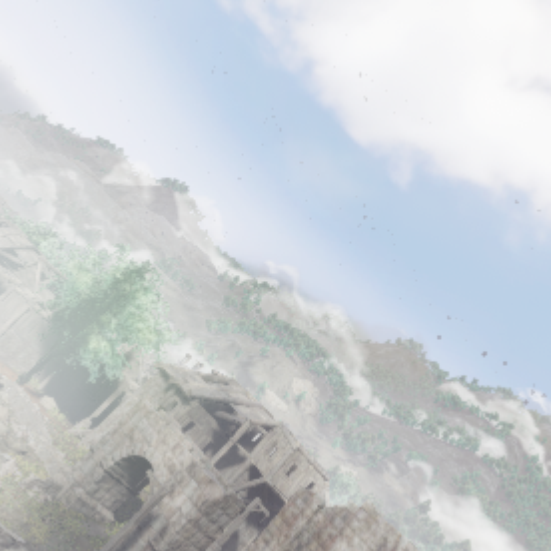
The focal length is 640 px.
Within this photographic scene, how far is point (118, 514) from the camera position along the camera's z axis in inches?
1471

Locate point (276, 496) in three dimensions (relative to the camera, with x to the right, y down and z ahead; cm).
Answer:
(-6, 1487, 4626)

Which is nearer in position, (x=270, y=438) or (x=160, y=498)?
(x=160, y=498)

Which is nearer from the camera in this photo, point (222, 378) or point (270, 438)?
point (270, 438)

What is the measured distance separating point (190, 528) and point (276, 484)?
13.8 meters

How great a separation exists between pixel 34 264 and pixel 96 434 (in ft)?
66.6

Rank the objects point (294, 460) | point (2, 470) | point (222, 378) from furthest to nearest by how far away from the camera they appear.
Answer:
point (222, 378) > point (294, 460) > point (2, 470)

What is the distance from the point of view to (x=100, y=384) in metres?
60.0

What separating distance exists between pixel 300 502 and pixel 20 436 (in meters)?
18.0

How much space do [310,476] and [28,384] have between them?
24.7 meters

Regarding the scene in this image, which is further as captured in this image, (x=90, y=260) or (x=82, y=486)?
(x=90, y=260)

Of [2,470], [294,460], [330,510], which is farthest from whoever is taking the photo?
[294,460]

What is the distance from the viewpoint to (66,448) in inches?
1662

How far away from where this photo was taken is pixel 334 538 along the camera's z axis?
1030 inches

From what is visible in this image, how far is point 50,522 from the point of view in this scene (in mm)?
30112

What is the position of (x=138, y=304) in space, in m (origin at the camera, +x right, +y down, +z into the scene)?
(-10.89, 2.01, 50.67)

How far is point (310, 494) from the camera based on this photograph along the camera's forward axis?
27.5 meters

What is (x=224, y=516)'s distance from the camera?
101ft

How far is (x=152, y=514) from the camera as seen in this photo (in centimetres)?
3028

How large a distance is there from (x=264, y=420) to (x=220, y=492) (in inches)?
543

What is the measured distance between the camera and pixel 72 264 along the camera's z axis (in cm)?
5199

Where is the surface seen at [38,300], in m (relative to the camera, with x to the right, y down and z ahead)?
(-20.37, 1.86, 54.83)

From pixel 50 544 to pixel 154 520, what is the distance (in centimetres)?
442
